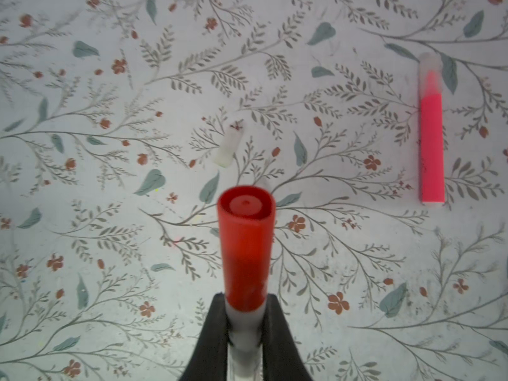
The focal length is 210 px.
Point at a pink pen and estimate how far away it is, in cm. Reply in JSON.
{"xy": [431, 111], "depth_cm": 19.4}
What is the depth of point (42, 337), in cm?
20.8
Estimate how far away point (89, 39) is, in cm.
23.5
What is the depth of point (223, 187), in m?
0.21
